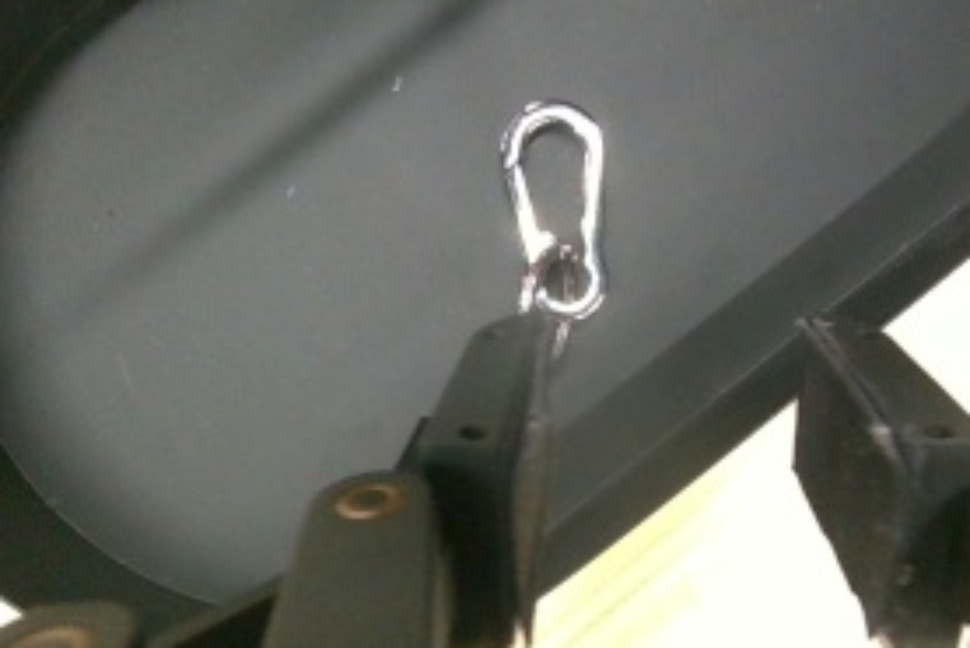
Moving the dark oval tray @ (190, 99) horizontally to reach the small silver carabiner: right or left? Right
Is the width of the small silver carabiner under 1.3 inches? True or false? True
